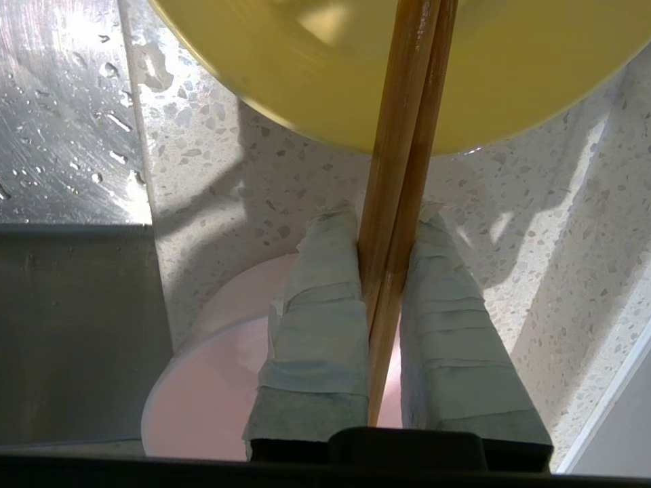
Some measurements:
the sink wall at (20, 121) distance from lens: 340 millimetres
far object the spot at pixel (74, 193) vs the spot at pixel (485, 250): the spot at pixel (74, 193)
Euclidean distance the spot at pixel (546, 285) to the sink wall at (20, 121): 381 millimetres
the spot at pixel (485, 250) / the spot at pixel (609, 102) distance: 69 millimetres
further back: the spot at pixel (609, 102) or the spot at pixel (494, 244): the spot at pixel (494, 244)
